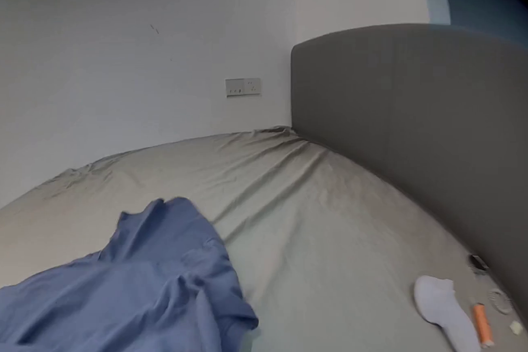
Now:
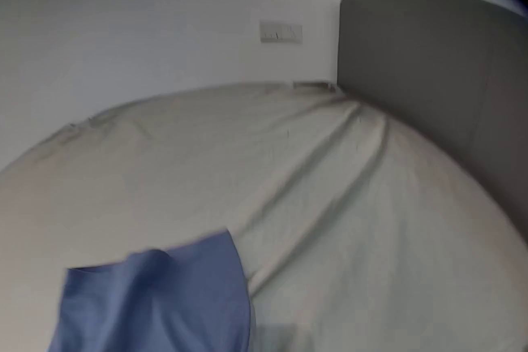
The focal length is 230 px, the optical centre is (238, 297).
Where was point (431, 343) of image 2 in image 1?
[305, 281]
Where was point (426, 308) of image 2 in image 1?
[303, 264]
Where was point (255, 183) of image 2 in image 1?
[205, 212]
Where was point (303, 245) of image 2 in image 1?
[226, 241]
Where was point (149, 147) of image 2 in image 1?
[140, 192]
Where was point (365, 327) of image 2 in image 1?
[256, 274]
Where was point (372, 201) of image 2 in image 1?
[280, 213]
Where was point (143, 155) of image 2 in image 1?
[136, 198]
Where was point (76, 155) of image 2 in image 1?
[83, 195]
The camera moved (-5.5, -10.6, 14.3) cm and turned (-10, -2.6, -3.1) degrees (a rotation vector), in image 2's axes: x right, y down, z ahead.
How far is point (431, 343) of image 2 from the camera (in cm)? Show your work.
Match in image 1: (305, 281)
Lens distortion: too large to triangulate
Estimated depth ≈ 14.5 cm
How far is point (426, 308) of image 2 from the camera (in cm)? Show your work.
Match in image 1: (303, 264)
Lens distortion: too large to triangulate
Estimated depth ≈ 16.1 cm
